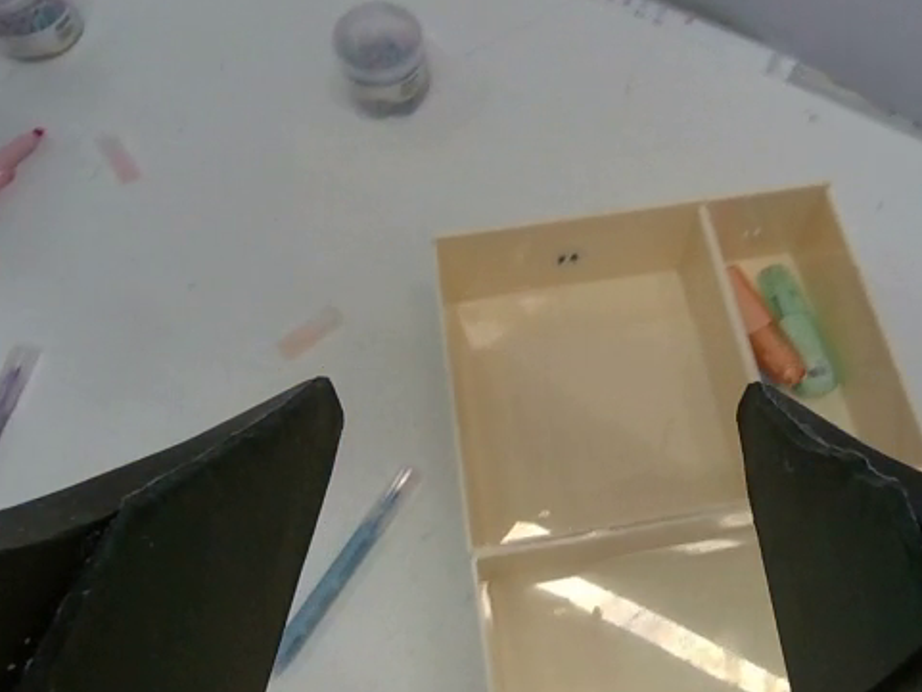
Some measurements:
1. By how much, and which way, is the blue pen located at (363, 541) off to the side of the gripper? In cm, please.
It comes to 10.3 cm to the left.
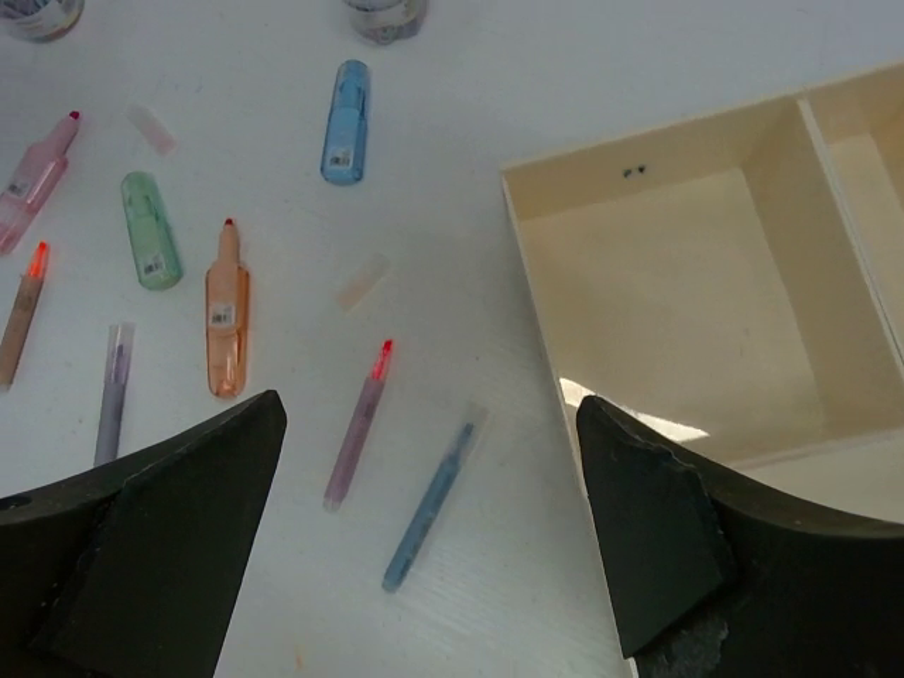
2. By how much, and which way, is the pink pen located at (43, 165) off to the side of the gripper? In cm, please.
It comes to 28.5 cm to the left.
